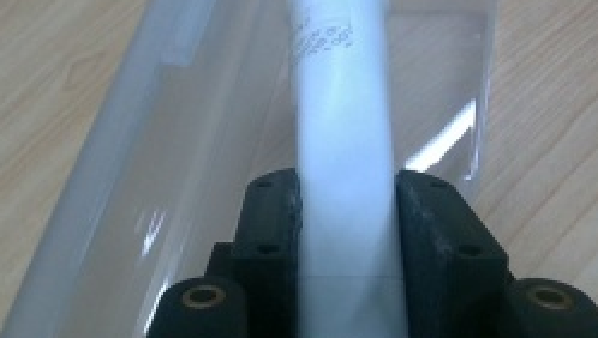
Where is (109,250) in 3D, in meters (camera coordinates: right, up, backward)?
(-0.059, -0.026, -0.161)

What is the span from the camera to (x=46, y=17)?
230mm

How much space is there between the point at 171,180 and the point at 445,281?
0.115m

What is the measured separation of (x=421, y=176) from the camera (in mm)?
104

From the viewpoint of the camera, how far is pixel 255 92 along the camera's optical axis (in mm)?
178

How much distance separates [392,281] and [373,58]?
0.052 m

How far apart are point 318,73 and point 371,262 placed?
45mm

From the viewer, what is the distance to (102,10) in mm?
223

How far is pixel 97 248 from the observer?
0.161 meters

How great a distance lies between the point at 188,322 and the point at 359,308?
0.112 feet

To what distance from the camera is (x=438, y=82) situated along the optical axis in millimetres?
165

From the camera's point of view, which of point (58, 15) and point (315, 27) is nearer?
point (315, 27)

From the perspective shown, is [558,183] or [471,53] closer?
[558,183]

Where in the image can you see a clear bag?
[138, 152]

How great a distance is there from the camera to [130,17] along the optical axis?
216mm

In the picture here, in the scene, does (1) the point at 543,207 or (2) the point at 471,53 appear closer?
(1) the point at 543,207

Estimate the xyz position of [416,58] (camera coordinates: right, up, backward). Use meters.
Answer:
(0.038, 0.036, -0.172)

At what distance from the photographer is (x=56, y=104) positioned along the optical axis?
20.3 cm
